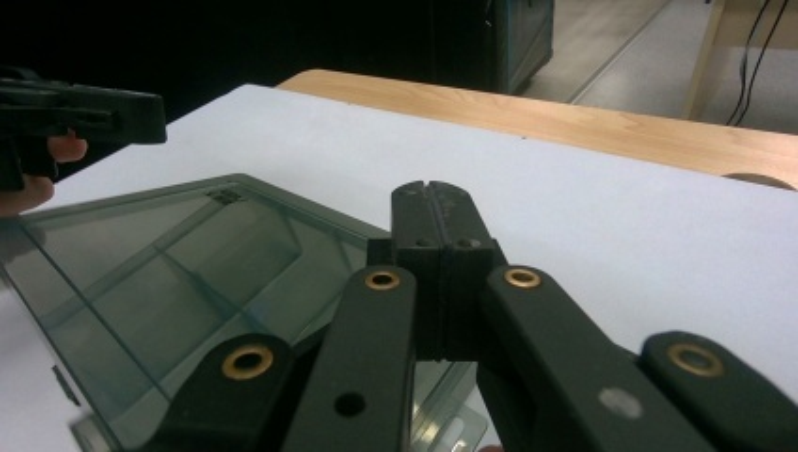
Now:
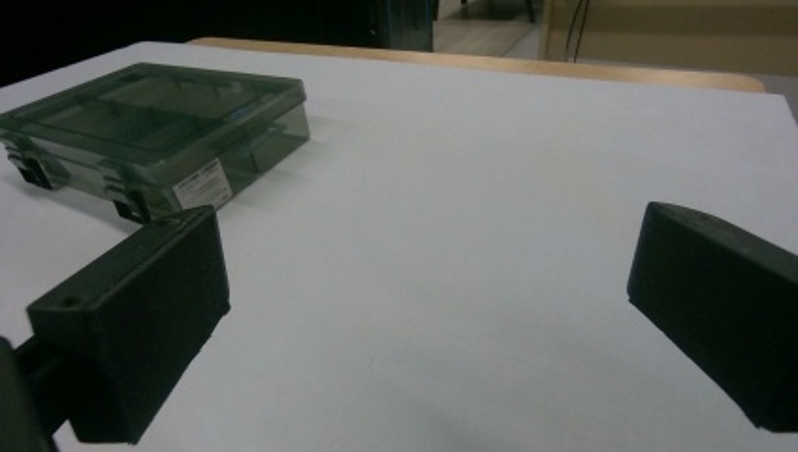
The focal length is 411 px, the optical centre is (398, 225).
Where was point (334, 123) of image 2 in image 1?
hidden
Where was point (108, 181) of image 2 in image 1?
out of view
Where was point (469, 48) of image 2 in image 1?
[592, 26]
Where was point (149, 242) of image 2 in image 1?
on the gripper
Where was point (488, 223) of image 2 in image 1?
out of view
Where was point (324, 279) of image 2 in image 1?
out of view
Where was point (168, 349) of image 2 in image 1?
on the gripper
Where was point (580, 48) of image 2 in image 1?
[772, 35]
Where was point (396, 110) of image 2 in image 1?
[632, 289]
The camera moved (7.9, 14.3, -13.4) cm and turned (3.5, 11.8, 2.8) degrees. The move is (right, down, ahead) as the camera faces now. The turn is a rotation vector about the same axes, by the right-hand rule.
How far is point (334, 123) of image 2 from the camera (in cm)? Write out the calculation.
Match in image 1: hidden, so can't triangulate
Depth: about 35.3 cm
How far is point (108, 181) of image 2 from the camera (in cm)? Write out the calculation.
Match in image 1: out of view, so can't triangulate
Depth: about 24.3 cm
